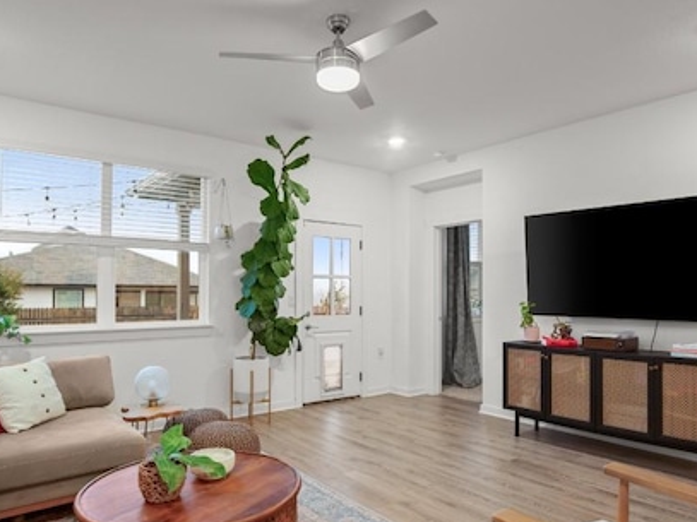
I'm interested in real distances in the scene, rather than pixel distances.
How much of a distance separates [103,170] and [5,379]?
2149 millimetres

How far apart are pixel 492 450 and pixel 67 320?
3.69 meters

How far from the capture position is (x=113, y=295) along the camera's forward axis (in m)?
4.45

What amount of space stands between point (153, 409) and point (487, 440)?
278 cm

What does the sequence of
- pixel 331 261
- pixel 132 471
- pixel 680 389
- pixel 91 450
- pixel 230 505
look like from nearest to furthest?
pixel 230 505 < pixel 132 471 < pixel 91 450 < pixel 680 389 < pixel 331 261

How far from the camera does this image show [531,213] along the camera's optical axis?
5018mm

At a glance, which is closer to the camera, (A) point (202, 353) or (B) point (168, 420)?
(B) point (168, 420)

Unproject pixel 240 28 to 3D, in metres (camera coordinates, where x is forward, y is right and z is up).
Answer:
(3.01, -0.63, 1.35)

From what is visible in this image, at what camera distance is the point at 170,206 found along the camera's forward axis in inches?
191

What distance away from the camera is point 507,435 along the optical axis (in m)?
4.47

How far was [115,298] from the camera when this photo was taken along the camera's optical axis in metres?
4.46

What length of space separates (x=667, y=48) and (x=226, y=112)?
3202 millimetres

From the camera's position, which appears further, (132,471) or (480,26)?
(480,26)

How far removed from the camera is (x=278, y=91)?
3.92 metres

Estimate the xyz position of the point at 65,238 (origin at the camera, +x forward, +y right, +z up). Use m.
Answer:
(4.21, -2.38, 0.18)

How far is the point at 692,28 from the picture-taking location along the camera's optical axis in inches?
121

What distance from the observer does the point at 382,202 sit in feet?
21.3

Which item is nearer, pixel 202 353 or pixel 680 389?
pixel 680 389

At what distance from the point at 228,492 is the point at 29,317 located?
2.94 m

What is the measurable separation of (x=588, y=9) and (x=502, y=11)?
457mm

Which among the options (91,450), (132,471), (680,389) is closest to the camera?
(132,471)

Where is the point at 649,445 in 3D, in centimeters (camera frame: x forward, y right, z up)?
(409, 240, -149)

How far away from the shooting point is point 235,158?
205 inches
